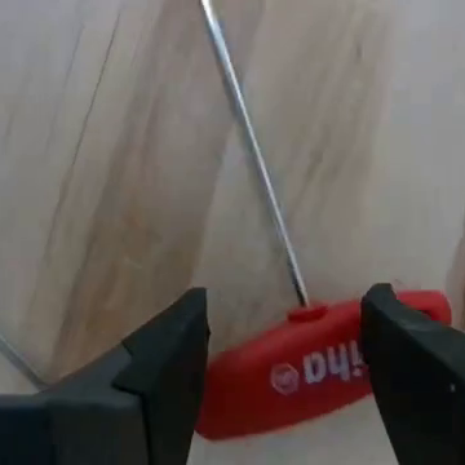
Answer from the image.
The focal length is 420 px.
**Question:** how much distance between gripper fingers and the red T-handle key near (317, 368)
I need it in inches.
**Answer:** 0.7 in

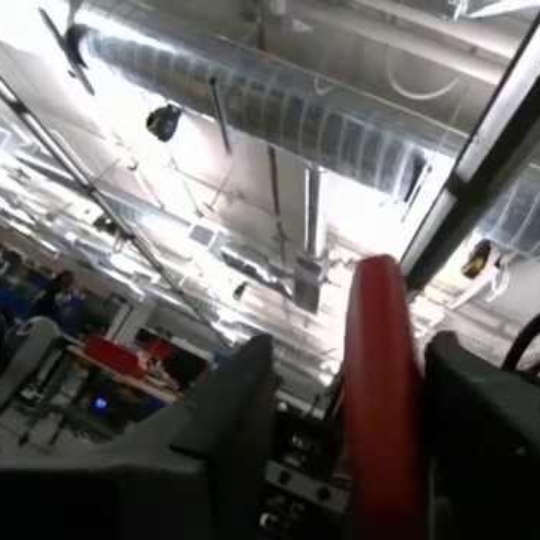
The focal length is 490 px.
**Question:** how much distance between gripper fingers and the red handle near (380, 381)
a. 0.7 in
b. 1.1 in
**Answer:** a

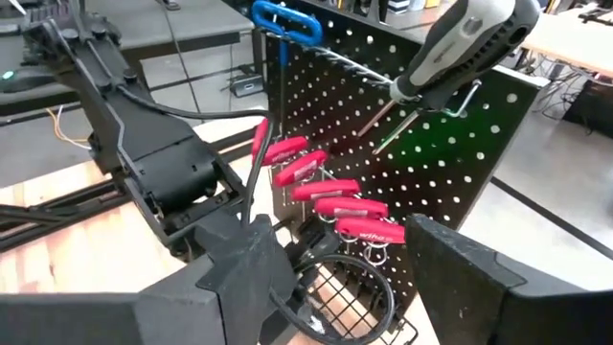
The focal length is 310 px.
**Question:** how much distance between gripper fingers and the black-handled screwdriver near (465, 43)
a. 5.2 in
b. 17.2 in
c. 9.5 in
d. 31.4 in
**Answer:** a

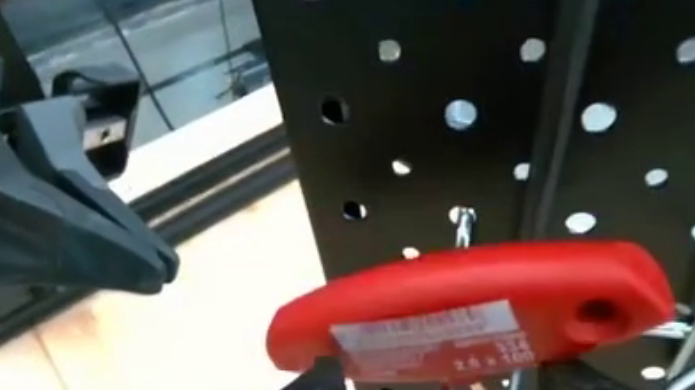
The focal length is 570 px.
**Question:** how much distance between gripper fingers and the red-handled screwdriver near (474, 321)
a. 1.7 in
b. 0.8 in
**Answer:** b

